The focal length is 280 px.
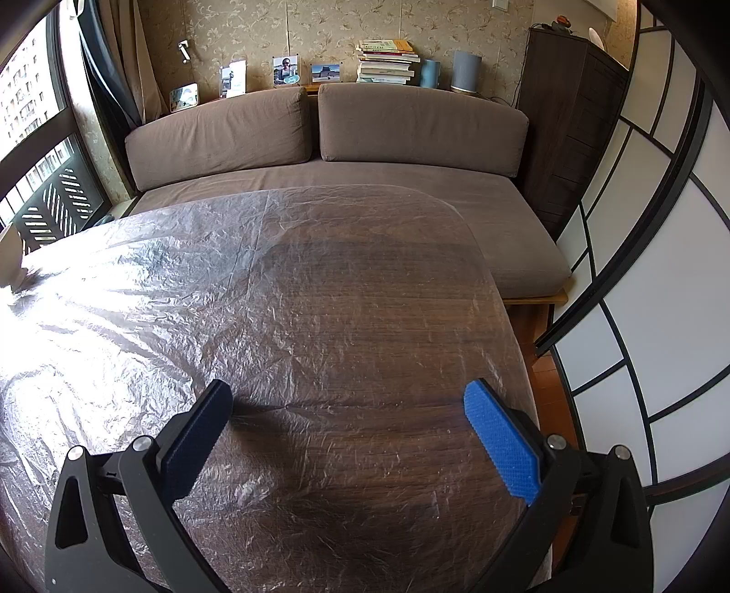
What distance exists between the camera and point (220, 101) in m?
0.845

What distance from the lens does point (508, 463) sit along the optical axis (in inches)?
2.68

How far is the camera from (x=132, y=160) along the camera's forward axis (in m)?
0.934

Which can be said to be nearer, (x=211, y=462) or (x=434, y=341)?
(x=211, y=462)

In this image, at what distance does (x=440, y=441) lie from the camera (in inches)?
3.79

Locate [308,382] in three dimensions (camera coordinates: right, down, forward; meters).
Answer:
(-0.018, 0.031, 0.112)

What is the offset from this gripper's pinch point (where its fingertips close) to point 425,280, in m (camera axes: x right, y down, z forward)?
(0.037, -0.051, 0.014)

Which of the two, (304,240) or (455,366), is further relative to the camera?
(304,240)

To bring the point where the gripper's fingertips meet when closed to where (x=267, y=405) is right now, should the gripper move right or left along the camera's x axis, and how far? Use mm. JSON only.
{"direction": "left", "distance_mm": 36}

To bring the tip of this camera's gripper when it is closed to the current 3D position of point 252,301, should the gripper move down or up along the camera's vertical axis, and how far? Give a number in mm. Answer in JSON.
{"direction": "up", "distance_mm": 40}

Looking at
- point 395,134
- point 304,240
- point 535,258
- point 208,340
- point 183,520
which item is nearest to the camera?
point 183,520

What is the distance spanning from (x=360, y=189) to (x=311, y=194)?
0.035 m

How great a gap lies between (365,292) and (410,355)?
39 millimetres

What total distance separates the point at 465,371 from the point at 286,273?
0.331ft

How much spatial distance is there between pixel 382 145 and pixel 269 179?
0.487 meters

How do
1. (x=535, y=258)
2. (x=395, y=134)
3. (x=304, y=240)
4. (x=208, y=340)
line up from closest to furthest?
(x=208, y=340)
(x=304, y=240)
(x=535, y=258)
(x=395, y=134)

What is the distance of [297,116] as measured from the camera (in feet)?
3.034

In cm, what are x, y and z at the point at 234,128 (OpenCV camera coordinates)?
(-49.6, -75.6, 92.6)

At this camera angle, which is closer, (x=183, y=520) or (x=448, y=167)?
(x=183, y=520)

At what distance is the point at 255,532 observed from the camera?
75 mm

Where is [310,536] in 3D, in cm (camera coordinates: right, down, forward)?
(-1.5, 8.2, 7.5)

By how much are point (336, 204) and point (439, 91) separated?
1.114 m

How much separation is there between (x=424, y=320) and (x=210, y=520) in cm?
12.9

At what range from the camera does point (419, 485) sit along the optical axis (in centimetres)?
8.7

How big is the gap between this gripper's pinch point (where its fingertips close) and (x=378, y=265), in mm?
64

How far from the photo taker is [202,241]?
0.539 ft

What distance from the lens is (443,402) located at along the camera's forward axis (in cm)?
10.6
